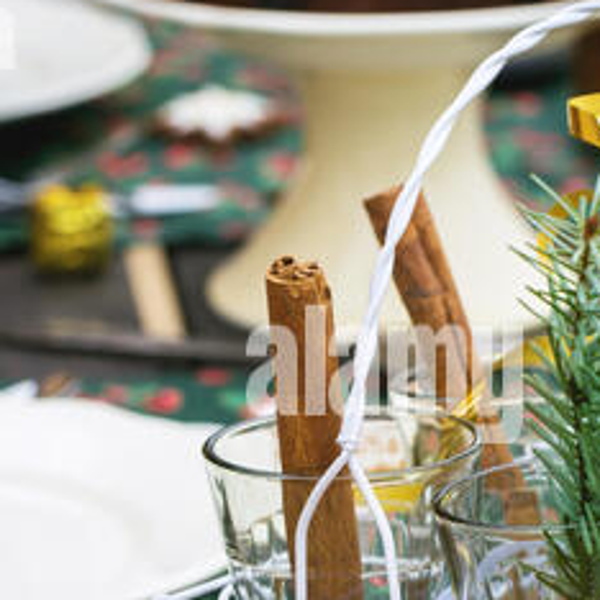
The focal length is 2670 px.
The estimated length of the glass rim at 314,478 is 7 cm.
The cinnamon stick at 329,521 lies at roughly 66 cm from the camera.
Straight-line distance, the cake stand at 378,119 to the cinnamon stick at 329,521: 51 cm.
The distance from the camera to the glass rim at 314,478 is 65 cm.
Along the camera's viewing axis, the cake stand at 378,119 is 115 cm out.
